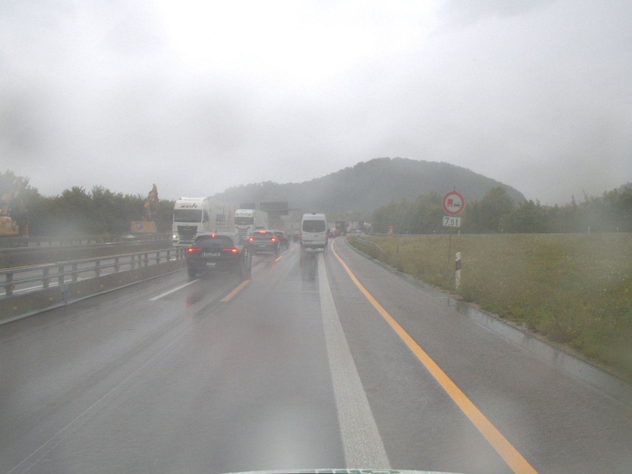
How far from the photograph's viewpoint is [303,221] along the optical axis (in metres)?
44.5

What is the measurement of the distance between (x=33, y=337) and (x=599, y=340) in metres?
8.98

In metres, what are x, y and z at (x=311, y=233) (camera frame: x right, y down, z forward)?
(-0.34, -0.23, 44.17)

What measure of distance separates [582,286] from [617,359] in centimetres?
1199

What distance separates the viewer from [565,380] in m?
6.93

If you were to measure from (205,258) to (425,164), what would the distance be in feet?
24.7

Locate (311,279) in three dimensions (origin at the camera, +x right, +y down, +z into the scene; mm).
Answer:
(-318, 2781, 44178)

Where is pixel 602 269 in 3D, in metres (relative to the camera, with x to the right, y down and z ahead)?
(10.83, 1.17, 24.10)

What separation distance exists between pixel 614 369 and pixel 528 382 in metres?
1.88

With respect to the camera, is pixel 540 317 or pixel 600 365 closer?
pixel 600 365

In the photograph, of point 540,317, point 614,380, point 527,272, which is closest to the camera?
point 614,380

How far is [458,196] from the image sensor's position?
20412 mm

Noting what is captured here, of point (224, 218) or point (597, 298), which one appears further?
point (224, 218)

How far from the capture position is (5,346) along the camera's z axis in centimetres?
1059

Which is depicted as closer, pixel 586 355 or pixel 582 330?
pixel 586 355

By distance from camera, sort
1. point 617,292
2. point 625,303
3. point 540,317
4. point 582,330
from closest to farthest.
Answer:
point 582,330, point 540,317, point 625,303, point 617,292

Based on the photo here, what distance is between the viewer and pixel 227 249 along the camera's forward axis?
1935 centimetres

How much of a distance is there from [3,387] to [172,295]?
241 inches

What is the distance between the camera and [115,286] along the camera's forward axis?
1692 centimetres

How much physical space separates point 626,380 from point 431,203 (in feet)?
45.0

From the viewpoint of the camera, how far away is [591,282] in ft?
65.0

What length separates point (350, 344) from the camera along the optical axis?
29.3ft

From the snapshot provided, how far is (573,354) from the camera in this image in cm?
897
